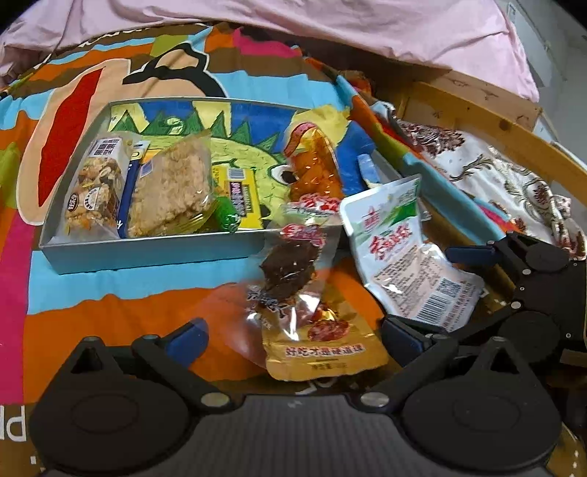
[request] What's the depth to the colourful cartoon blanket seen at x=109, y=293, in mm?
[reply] 150 mm.
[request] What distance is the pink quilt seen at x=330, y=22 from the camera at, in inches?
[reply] 17.0 in.
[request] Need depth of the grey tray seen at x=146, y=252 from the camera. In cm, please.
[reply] 16.7 cm.
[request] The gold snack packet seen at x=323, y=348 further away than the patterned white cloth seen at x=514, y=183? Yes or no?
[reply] No.
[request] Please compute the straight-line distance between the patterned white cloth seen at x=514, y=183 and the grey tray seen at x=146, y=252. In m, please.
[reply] 0.512 m.
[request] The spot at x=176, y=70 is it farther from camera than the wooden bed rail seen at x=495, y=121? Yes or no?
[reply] No.
